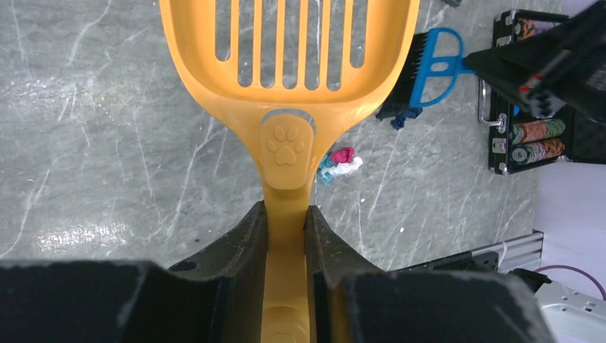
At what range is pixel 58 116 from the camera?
0.982 feet

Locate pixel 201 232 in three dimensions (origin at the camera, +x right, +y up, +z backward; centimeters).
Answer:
(-12.4, -7.3, -37.9)

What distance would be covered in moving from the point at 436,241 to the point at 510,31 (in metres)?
0.40

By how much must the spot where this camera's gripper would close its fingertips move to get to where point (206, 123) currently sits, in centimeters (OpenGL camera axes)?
(-10.7, 7.7, -21.4)

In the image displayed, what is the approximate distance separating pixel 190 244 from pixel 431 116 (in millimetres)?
431

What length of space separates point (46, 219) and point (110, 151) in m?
0.09

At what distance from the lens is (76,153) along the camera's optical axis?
1.019 feet

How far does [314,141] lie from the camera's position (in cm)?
12.8

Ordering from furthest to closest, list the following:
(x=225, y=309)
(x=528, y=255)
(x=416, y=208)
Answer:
(x=528, y=255) → (x=416, y=208) → (x=225, y=309)

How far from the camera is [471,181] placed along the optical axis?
601 millimetres

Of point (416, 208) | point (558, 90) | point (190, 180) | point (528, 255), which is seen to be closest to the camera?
point (558, 90)

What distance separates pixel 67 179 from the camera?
310 millimetres

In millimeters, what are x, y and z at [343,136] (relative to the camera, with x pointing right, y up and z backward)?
(60, 54, -451)

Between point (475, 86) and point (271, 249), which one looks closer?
point (271, 249)

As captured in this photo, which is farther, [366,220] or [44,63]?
[366,220]

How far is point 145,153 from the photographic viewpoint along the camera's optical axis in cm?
33.9

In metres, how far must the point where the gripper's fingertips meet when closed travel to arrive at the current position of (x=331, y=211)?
0.32

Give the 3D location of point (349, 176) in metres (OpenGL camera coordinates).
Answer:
(0.071, -0.005, -0.466)

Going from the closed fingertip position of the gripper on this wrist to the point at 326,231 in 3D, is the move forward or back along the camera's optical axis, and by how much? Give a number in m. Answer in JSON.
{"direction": "back", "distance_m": 0.045}

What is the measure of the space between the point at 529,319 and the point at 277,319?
0.13 m

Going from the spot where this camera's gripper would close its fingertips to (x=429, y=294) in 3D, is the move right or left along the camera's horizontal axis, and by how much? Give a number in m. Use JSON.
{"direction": "right", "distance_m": 0.020}

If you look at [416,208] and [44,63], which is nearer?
[44,63]

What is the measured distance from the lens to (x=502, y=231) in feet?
2.21

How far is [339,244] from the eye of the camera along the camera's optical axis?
0.310 feet

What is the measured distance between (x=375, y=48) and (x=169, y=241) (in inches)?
12.83

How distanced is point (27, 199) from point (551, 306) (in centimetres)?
67.8

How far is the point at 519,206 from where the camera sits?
0.69 meters
